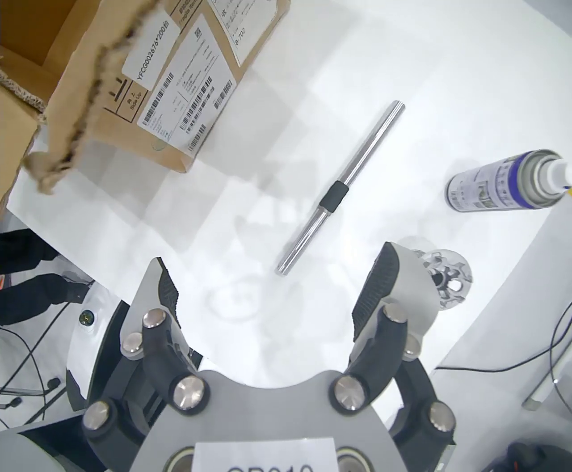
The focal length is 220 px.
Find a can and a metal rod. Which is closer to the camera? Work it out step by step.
Can: at (507, 184), depth: about 15.0 cm
Metal rod: at (334, 195), depth: about 23.4 cm
Compare the depths: 15.0 < 23.4
Answer: can
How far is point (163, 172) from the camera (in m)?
0.283
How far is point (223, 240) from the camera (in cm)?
27.9
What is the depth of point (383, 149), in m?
0.241
